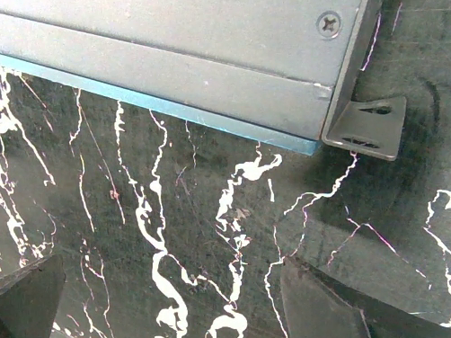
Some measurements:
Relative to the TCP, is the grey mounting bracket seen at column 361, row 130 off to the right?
Yes.
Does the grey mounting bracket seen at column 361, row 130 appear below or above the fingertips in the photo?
Above.
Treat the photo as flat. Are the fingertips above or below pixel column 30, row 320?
Above.
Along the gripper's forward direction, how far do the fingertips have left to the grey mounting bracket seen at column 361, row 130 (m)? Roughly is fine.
0.01 m.
